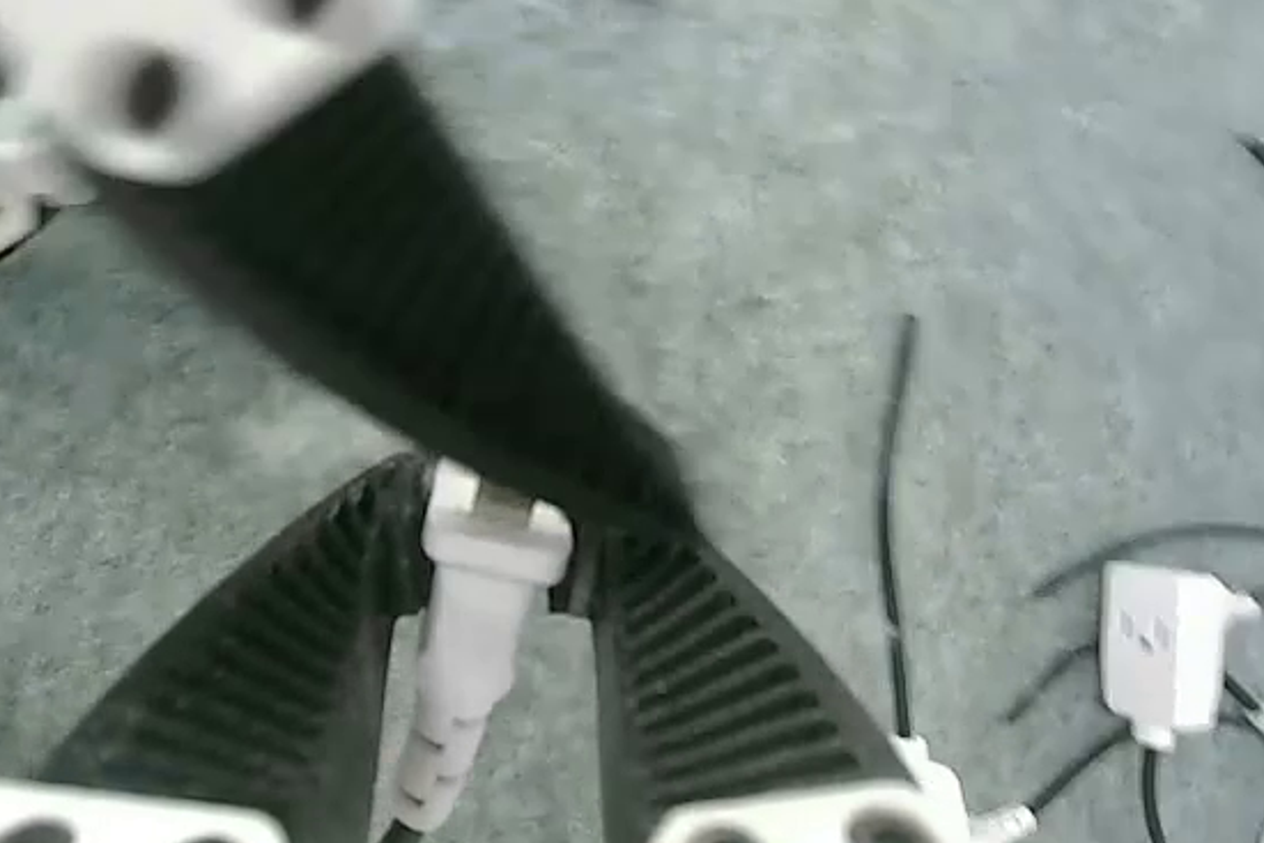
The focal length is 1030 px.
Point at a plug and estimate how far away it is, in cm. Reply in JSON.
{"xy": [1168, 619], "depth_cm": 33.4}
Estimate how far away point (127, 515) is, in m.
0.259
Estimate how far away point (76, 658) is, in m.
0.253
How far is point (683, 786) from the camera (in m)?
0.082
